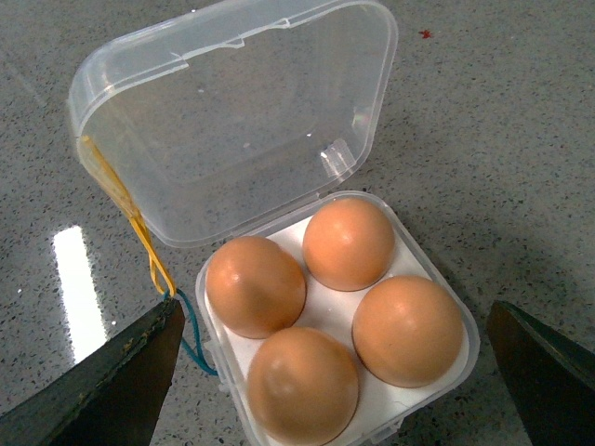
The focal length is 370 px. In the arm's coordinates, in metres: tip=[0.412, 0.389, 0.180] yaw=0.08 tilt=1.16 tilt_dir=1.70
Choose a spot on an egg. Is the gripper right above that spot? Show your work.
Egg: pixel (407, 330)
Spot straight below the gripper: (330, 351)
Error right in the image ≈ 0.028 m
Error up in the image ≈ 0.006 m
Image right, in the arm's axes = (cos(yaw), sin(yaw)) = (cos(0.08), sin(0.08)) = (0.997, 0.080)
Image up, in the arm's axes = (-sin(yaw), cos(yaw)) = (-0.080, 0.997)
Move = error right · image right + error up · image up = 0.028 · (0.997, 0.080) + 0.006 · (-0.080, 0.997) = (0.027, 0.008) m
Goal = tip + move = (0.412, 0.389) + (0.027, 0.008) = (0.439, 0.397) m
Length of the move = √(0.027² + 0.008²) = 0.028 m
Lined up (within 0.02 m)? 0.028 ≥ 0.02, so no
